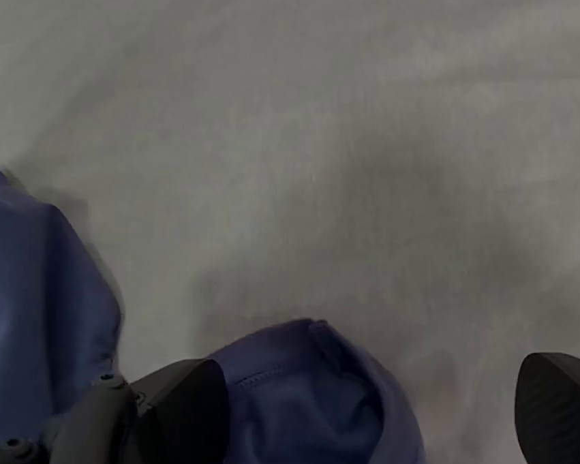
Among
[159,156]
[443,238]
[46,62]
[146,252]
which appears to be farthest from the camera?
[46,62]

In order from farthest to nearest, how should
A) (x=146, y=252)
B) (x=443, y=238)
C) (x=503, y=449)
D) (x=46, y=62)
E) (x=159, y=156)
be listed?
(x=46, y=62) > (x=159, y=156) > (x=146, y=252) > (x=443, y=238) > (x=503, y=449)

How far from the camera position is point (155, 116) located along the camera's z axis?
7.71 inches

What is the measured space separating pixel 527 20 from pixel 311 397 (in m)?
0.219

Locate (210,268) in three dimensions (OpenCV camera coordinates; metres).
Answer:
(-0.032, 0.014, 0.152)

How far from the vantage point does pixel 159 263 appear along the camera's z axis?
159 mm

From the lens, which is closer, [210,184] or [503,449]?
[503,449]

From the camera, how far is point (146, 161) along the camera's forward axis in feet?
0.601

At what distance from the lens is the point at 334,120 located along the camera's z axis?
0.167 metres

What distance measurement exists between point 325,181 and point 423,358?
0.078 m

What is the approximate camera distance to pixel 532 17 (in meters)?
0.169

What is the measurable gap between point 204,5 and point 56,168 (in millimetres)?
145

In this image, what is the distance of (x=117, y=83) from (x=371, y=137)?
16.4cm

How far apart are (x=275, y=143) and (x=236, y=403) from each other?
11.2 cm

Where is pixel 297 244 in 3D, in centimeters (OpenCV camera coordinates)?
(0.3, 0.5, 14.8)

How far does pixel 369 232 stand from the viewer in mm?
143

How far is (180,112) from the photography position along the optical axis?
0.193 meters

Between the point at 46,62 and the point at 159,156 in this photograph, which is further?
the point at 46,62

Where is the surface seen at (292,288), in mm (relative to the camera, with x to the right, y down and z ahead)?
(0, 21, 141)

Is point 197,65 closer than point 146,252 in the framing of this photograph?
No

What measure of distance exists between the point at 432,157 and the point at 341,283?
64 millimetres

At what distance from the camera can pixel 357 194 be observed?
15.0 cm

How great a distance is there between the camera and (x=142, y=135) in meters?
0.192
